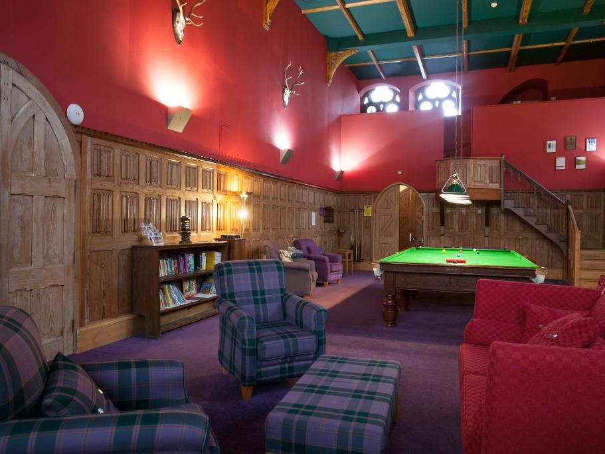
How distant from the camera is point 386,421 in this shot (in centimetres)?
217

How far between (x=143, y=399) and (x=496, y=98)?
1350cm

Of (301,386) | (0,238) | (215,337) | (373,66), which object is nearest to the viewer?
(301,386)

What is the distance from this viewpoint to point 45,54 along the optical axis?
423 cm

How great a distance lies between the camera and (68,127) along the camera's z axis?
173 inches

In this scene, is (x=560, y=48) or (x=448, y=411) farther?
(x=560, y=48)

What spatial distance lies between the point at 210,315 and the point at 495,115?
377 inches

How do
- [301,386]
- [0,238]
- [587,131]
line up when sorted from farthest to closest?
[587,131] > [0,238] > [301,386]

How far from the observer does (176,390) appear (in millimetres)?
2199

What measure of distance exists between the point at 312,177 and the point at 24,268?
772 centimetres

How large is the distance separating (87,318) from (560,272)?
1091cm

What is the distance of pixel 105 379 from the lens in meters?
2.11

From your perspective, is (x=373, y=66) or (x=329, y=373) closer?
(x=329, y=373)

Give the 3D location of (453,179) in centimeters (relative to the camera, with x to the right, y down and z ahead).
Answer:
(222, -69, 639)

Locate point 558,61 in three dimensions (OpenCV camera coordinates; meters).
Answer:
(7.23, -4.67, 12.25)

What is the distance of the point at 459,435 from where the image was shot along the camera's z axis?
9.30ft

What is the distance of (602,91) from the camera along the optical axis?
1200 centimetres

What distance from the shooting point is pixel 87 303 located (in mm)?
4694

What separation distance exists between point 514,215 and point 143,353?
10248 mm

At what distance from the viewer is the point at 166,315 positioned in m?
5.60

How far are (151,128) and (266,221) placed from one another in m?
3.52

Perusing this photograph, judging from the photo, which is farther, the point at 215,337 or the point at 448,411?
the point at 215,337

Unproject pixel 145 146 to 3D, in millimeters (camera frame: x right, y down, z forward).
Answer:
(-1934, -992, 5428)
